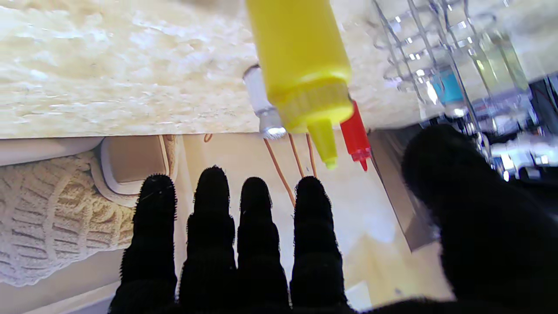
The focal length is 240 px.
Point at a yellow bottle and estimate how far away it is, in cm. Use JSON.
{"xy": [305, 64], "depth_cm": 11.2}
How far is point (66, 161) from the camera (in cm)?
36.5
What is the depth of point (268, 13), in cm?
12.3
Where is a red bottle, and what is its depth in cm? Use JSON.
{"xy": [357, 143], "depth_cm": 51.1}
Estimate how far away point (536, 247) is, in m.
0.04
